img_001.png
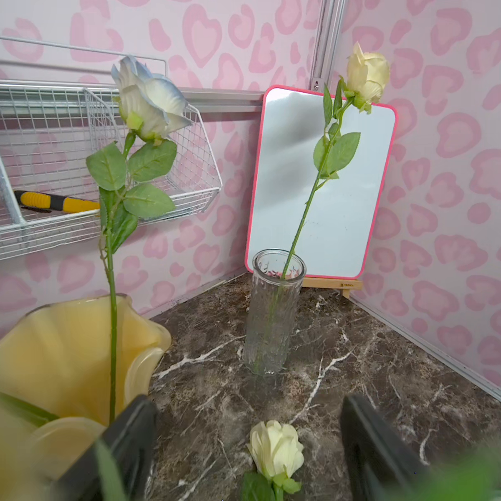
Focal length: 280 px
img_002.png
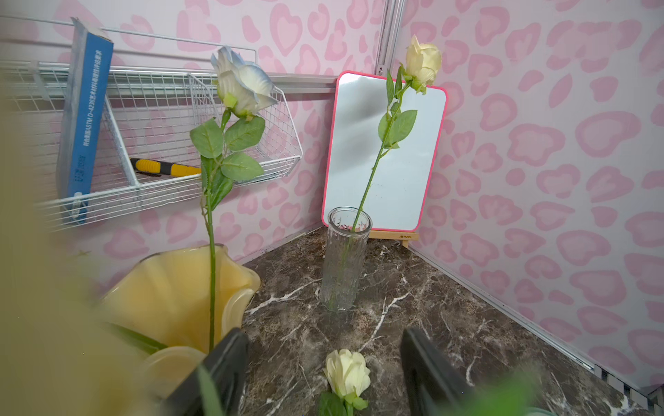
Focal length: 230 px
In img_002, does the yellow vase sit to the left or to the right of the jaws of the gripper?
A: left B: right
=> A
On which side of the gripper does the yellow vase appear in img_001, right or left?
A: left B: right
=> A
